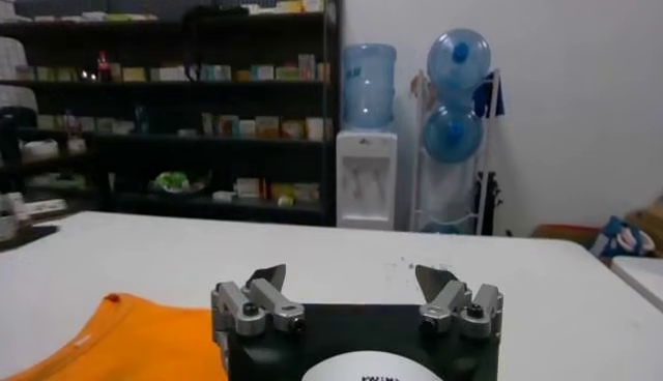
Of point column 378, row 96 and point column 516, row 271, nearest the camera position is point column 516, row 271.
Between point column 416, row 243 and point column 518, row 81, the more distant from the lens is point column 518, row 81.
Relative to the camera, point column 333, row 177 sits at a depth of 6.6 feet.
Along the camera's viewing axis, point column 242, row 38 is 6.5 feet out.
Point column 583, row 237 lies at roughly 6.2 feet from the camera.
